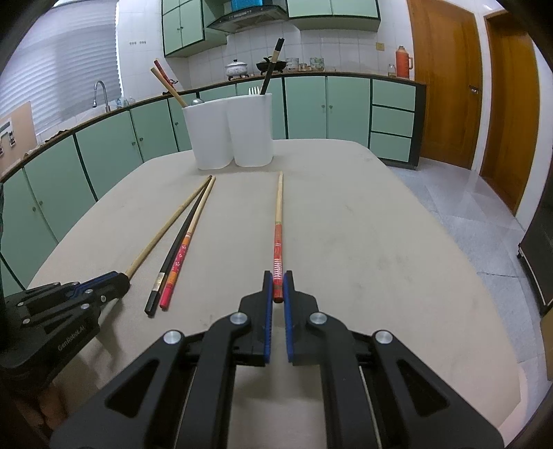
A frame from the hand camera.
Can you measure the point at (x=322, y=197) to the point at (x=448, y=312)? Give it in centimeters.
Estimated: 18.9 centimeters.
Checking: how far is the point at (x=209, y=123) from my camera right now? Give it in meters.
0.310 meters.
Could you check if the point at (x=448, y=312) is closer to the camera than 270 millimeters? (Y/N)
Y
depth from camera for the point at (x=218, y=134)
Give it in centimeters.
It's about 32.7 centimeters away.
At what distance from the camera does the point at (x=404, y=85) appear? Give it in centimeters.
Around 116.4 centimeters.
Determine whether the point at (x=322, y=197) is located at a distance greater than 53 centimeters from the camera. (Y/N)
N
